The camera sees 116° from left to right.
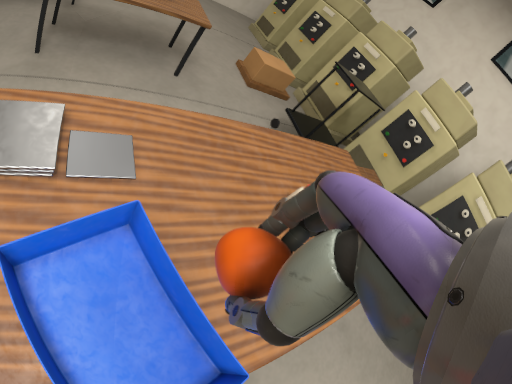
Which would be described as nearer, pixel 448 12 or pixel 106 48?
pixel 106 48

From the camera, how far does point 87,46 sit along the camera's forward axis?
6.775ft

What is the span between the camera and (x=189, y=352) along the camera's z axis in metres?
0.607

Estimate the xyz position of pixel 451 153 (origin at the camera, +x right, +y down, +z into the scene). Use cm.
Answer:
(272.4, -53.6, 276.4)

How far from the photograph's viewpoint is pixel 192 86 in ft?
9.144

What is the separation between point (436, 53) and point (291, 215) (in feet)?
18.553

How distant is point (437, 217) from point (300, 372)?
8.301ft

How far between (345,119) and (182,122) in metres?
3.624

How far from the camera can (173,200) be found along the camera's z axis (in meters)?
0.862

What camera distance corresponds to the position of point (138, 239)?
0.689 meters

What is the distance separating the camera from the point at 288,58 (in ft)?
15.414

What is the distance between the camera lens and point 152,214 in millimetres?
784

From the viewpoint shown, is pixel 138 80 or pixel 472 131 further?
pixel 472 131

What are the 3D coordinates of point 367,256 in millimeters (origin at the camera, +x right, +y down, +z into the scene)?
(33, 19, 67)

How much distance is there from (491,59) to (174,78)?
535.8cm

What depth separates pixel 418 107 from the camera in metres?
2.886

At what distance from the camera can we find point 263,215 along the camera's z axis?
1.096 meters

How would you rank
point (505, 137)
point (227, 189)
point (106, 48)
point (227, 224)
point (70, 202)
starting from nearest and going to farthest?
point (70, 202)
point (227, 224)
point (227, 189)
point (106, 48)
point (505, 137)

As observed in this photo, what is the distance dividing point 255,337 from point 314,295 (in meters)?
0.819

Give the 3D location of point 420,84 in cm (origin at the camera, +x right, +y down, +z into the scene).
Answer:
(324.5, -212.0, 394.4)

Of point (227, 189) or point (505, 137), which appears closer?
point (227, 189)

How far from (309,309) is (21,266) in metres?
0.741

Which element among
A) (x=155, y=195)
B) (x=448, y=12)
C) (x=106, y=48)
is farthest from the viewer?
(x=448, y=12)
